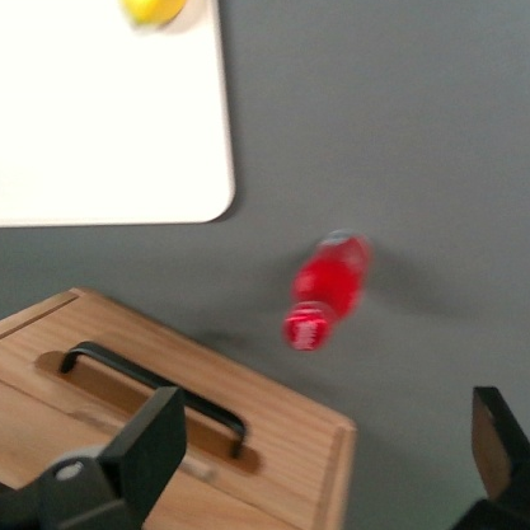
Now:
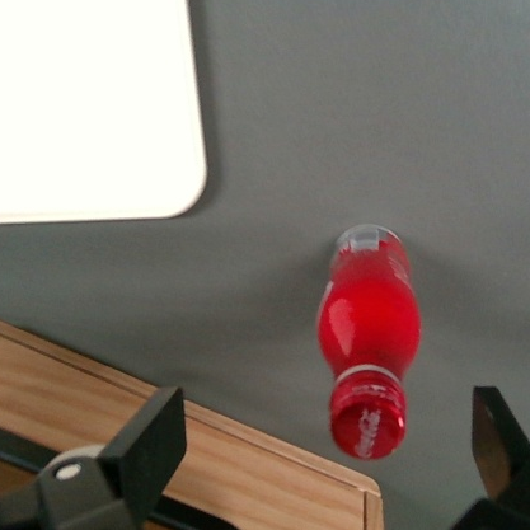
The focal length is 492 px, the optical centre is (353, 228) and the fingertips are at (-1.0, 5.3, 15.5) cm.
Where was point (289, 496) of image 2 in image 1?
[283, 418]
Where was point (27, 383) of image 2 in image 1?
[113, 330]
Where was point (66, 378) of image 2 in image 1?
[137, 330]
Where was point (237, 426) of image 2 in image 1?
[249, 372]
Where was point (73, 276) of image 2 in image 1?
[142, 261]
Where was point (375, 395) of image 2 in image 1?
[310, 314]
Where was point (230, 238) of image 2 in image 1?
[247, 237]
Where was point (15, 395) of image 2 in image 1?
[106, 336]
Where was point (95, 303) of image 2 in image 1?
[156, 280]
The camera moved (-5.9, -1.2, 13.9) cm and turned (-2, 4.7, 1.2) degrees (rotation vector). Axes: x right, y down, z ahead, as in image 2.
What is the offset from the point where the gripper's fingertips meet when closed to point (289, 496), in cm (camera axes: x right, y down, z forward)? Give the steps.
Same point in image 1: (283, 418)
Lens distortion: small
With the camera's turn undone = (283, 418) rotated by (2, -4.7, -1.2) degrees = (246, 403)
Shift in y = 403 - 496 = -93 px
Pixels from centre = 403 - 228 = 175 px
Depth = (focal length * move down - pixels from centre * move ahead) / shift = (492 * (-1.2) - 175 * 13.9) / (-93) = (-590.4 - 2432.5) / (-93) = -3022.9 / (-93) = 32.5 cm
Right of the camera ~ -4.3 cm
Down from the camera ~ 17.9 cm
From the fingertips = (right, down, depth) - fingertips = (-4.3, 17.9, 32.5) - (-1.0, 5.3, 15.5) = (-3.3, 12.6, 17.0) cm
Would closing now pinch that exact spot? no
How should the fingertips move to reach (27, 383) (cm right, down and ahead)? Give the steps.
Same point in image 1: (113, 330)
Lens distortion: small
With the camera's turn undone = (113, 330) rotated by (2, -4.7, -1.2) degrees = (65, 322)
Shift in y = 322 - 383 = -61 px
Pixels from centre = 322 - 228 = 94 px
Depth = (focal length * move down - pixels from centre * move ahead) / shift = (492 * (-1.2) - 94 * 13.9) / (-61) = (-590.4 - 1306.6) / (-61) = -1897 / (-61) = 31.1 cm
Right of the camera ~ -20.9 cm
Down from the camera ~ 9.9 cm
From the fingertips = (right, down, depth) - fingertips = (-20.9, 9.9, 31.1) - (-1.0, 5.3, 15.5) = (-19.9, 4.6, 15.6) cm
Would closing now pinch that exact spot? no
